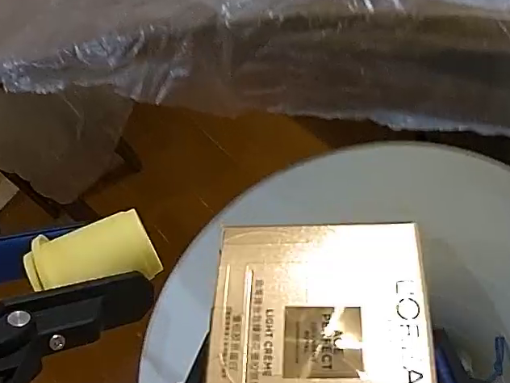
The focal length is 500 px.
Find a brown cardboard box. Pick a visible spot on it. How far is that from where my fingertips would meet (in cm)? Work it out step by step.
Where the fingertips would meet: pixel (334, 366), depth ≈ 12.9 cm
Brown cardboard box: pixel (319, 382), depth ≈ 7.5 cm
Ahead = object depth − fingertip depth = 7.5 − 12.9 = -5.4 cm
Right of the fingertips ≈ -0.3 cm
Down from the fingertips ≈ -1.3 cm
Total distance = √(ahead² + right² + down²) = √((-5.4)² + (-0.3)² + (-1.3)²) = 5.6 cm
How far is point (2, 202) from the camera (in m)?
1.567
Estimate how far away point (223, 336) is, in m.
0.080
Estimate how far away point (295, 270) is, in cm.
8.6
